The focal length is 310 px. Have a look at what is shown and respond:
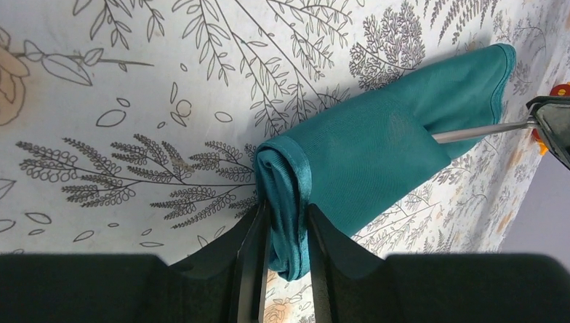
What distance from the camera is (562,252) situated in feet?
2.109

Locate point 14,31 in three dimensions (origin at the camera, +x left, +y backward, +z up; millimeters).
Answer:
(66, -78, 32)

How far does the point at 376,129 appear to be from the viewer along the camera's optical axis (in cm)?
16.4

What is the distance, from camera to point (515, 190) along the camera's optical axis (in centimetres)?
55.7

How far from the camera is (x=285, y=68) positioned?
0.440ft

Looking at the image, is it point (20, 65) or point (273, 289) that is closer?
point (20, 65)

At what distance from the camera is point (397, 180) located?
0.619 ft

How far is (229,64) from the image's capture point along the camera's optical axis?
4.61 inches

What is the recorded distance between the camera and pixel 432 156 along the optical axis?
205 mm

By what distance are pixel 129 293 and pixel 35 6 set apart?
83mm

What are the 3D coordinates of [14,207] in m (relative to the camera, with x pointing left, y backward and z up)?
(0.077, -0.089, -0.013)

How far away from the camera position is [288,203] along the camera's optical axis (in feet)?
0.441

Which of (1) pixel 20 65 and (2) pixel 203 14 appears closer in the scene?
(1) pixel 20 65

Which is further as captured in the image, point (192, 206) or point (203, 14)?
point (192, 206)

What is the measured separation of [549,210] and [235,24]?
0.817 metres

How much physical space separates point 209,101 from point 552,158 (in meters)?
0.806

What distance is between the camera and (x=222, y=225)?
140mm

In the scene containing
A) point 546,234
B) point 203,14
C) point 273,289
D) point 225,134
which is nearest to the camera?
point 203,14

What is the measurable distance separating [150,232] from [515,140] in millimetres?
499

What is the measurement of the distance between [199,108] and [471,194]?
0.377m

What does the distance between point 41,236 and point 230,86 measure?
0.079 metres

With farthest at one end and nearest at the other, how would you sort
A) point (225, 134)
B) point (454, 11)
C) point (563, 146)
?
point (563, 146) → point (454, 11) → point (225, 134)

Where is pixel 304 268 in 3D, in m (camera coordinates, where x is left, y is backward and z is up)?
(-0.010, -0.154, -0.053)
